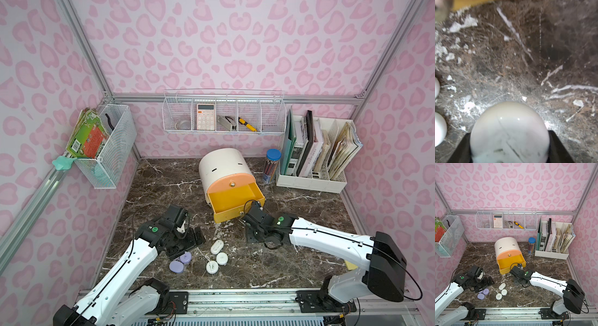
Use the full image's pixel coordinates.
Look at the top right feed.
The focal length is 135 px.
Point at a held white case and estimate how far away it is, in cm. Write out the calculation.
Position in the image: (508, 151)
Opposite edges: (470, 142), (549, 142)
Span in the image = 549 - 470 = 79 px
Physical span ≈ 4.5 cm
Distance from the camera = focal length × physical span / span in the image = 135 × 4.5 / 79 = 7.7 cm
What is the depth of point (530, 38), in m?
0.188
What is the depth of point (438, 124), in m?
0.198
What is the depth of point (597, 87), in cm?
17.9
